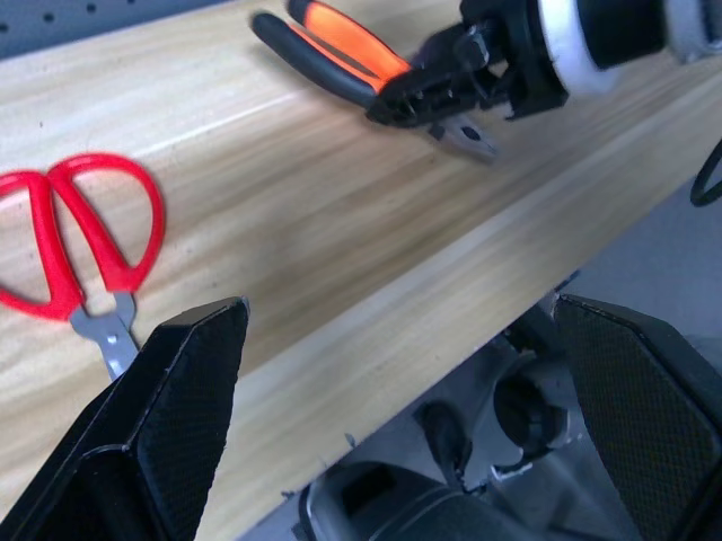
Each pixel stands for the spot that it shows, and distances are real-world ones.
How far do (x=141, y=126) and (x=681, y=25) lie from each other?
0.26m

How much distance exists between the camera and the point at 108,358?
0.19 metres

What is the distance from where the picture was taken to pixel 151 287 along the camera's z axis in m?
0.21

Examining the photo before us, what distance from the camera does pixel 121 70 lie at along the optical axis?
0.27m

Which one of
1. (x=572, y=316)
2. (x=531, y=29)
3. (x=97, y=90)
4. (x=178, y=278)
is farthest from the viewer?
(x=97, y=90)

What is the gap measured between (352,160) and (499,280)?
0.11m

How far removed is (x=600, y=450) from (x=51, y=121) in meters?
0.29

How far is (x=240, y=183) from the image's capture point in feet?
0.80

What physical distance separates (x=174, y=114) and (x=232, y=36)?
0.08 metres

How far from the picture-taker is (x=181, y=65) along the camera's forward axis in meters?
0.28

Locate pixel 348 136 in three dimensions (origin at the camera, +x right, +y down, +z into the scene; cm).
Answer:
(-0.7, -8.4, 27.0)

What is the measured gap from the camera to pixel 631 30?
0.17 meters

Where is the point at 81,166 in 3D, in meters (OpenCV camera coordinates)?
(-0.144, -0.056, 0.228)

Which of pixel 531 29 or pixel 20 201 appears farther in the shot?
pixel 20 201

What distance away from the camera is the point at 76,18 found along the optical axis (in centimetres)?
28.0

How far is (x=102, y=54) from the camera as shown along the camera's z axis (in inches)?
10.64

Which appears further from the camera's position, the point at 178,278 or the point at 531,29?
the point at 178,278

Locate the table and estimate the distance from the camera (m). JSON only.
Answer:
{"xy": [340, 249], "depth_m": 0.235}
